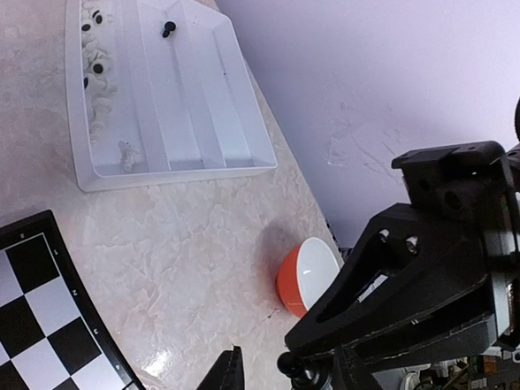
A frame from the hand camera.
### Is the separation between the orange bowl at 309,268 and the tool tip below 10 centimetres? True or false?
False.

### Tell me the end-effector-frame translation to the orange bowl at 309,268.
3.6 centimetres right / 17.9 centimetres down / 28.8 centimetres forward.

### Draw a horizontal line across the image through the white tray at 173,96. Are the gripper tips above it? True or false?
False.

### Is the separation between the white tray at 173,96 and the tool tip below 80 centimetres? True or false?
True.

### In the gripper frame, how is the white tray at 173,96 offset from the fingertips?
13.2 centimetres left / 5.5 centimetres up / 30.4 centimetres forward.

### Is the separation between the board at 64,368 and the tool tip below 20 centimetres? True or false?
True.

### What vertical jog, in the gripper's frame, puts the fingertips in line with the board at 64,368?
7.8 centimetres down.

